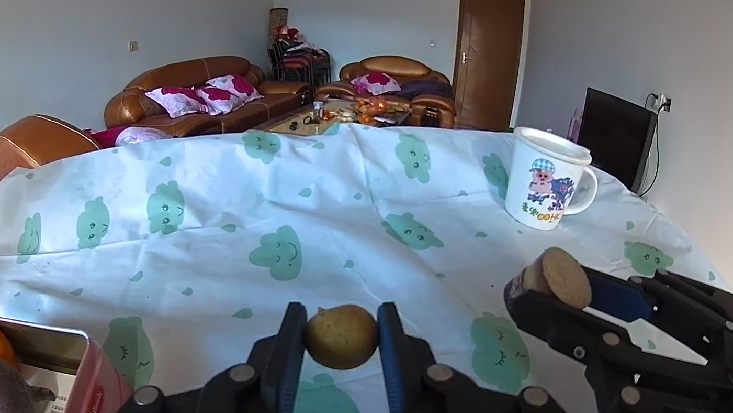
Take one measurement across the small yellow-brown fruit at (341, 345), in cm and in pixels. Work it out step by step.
Real size ≈ 2.2 cm
Edge pixels: (341, 305), (341, 369)
Apparent size = 369 - 305 = 64 px
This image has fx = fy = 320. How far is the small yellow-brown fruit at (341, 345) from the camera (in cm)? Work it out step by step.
Distance from the camera = focal length · real size / apparent size = 320 · 2.2 / 64 = 11.0 cm
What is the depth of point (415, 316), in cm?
20.6
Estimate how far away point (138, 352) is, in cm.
16.3
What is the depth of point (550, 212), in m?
0.299
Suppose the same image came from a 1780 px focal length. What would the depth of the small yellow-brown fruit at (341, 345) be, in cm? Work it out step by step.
Distance from the camera = focal length · real size / apparent size = 1780 · 2.2 / 64 = 61.2 cm
